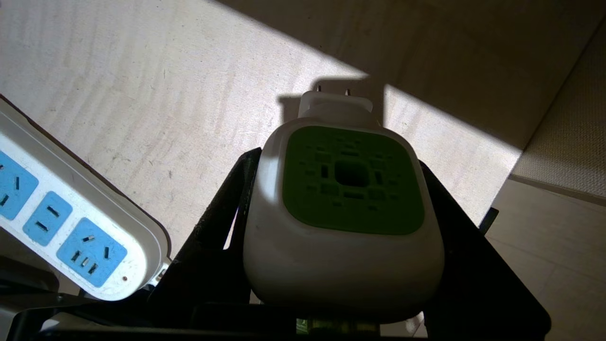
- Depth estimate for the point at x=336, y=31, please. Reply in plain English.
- From the viewpoint of this photo, the point at x=336, y=31 is 193 mm away.
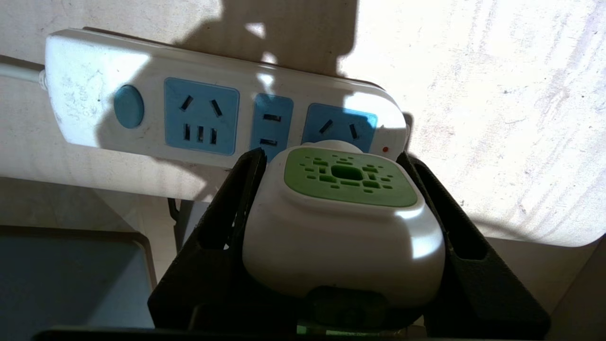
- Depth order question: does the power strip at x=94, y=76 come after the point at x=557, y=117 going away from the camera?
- no
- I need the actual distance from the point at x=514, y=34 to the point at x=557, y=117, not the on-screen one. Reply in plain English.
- In the real scene, the point at x=514, y=34 and the point at x=557, y=117 are separated by 49 mm, point to point.
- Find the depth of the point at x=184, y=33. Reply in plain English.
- Along the camera's viewing axis, the point at x=184, y=33 is 131 mm out.
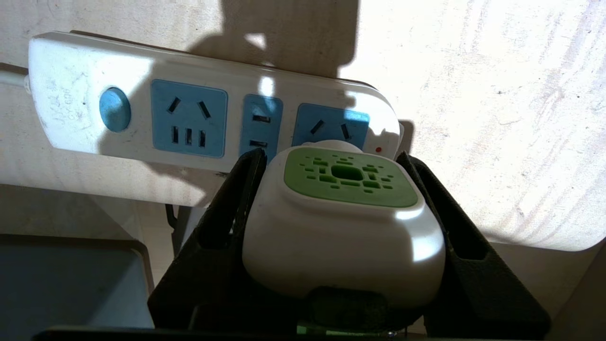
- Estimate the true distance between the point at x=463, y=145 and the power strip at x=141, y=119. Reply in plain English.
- The direct distance between the point at x=463, y=145 and the power strip at x=141, y=119 works out to 149 mm.
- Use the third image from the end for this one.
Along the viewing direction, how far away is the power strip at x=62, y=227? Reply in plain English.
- The distance from the camera to the power strip at x=62, y=227 is 199 mm.
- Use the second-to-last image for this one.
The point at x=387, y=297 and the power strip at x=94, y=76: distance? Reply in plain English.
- Straight-line distance, the point at x=387, y=297 to the power strip at x=94, y=76: 137 mm.
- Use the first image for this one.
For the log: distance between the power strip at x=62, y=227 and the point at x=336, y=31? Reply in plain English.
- The Euclidean distance from the power strip at x=62, y=227 to the point at x=336, y=31 measures 218 mm.
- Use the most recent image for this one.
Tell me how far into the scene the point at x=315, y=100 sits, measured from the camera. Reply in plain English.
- The point at x=315, y=100 sits 125 mm from the camera.
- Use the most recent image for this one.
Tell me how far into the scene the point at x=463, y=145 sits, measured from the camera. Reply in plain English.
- The z-distance from the camera to the point at x=463, y=145 is 152 mm.
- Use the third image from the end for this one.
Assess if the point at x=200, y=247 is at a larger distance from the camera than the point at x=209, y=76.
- no
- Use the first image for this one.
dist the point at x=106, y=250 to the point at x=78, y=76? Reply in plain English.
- Straight-line distance, the point at x=106, y=250 to the point at x=78, y=76: 123 mm.
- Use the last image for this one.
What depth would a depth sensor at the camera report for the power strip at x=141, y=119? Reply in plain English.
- The power strip at x=141, y=119 appears at a camera distance of 128 mm.
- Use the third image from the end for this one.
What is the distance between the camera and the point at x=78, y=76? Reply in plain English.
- The distance from the camera to the point at x=78, y=76 is 215 mm.
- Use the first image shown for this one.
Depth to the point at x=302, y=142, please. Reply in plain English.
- The distance from the camera to the point at x=302, y=142 is 89 mm.
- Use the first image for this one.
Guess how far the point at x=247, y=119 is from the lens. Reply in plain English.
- The z-distance from the camera to the point at x=247, y=119 is 206 mm.
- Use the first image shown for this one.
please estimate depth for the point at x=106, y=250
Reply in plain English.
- The range from the camera to the point at x=106, y=250 is 200 mm.
